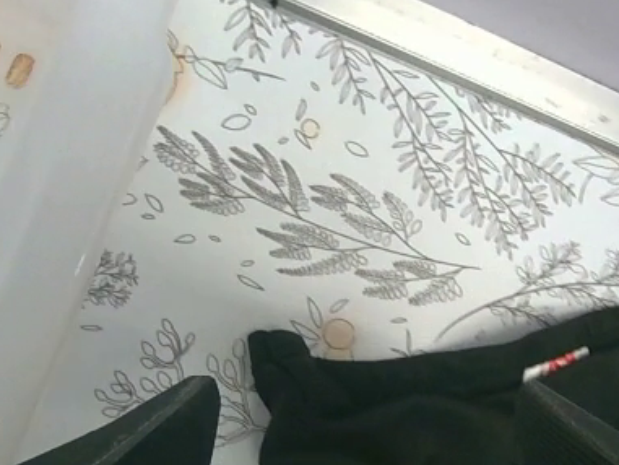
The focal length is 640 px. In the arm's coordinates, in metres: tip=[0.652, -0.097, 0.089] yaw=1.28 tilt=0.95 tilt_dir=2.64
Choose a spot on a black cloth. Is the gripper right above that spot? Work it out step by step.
Black cloth: at (392, 459)
Where the gripper would land: (313, 380)
Error right in the picture ≈ 0.027 m
Error up in the picture ≈ -0.026 m
Picture right, in the arm's axes = (cos(yaw), sin(yaw)) = (cos(1.28), sin(1.28)) = (0.287, 0.958)
Picture up, in the arm's axes = (-sin(yaw), cos(yaw)) = (-0.958, 0.287)
Move = error right * picture right + error up * picture up = 0.027 * (0.287, 0.958) + (-0.026) * (-0.958, 0.287) = (0.033, 0.018) m
Target = tip + move = (0.652, -0.097) + (0.033, 0.018) = (0.685, -0.079) m
Distance to move = sqrt(0.033^2 + 0.018^2) = 0.038 m
Lined up (within 0.02 m)? 0.038 >= 0.02, so no
